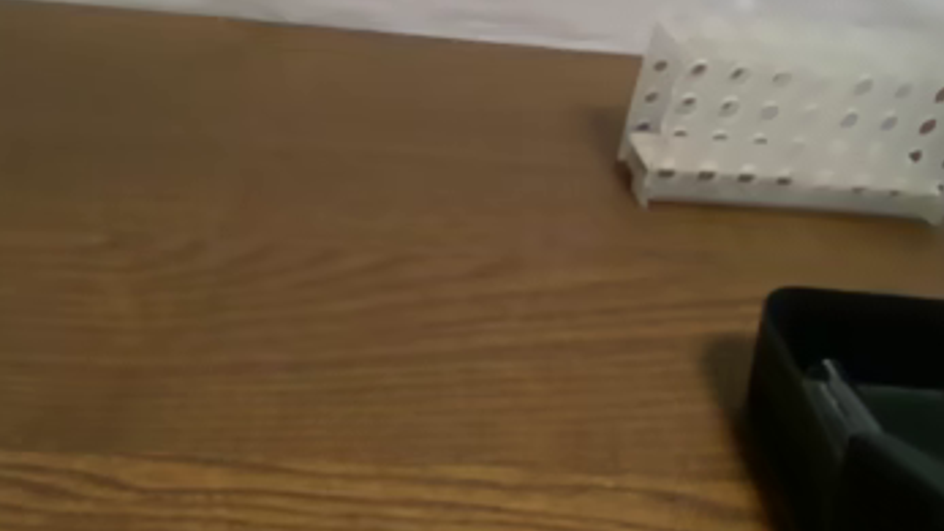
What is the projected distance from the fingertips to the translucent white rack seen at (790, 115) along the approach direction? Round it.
about 0.35 m
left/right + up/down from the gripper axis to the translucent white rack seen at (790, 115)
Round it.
0.19 m right, 0.11 m down
